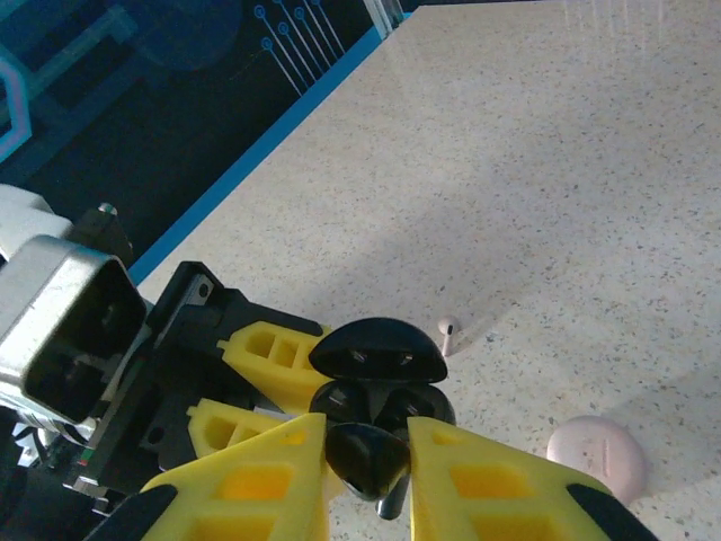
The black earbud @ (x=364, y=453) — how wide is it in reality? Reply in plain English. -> The estimated width of the black earbud @ (x=364, y=453) is 0.7 inches.
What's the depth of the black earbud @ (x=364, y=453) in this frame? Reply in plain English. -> The z-distance from the camera to the black earbud @ (x=364, y=453) is 3.4 inches.
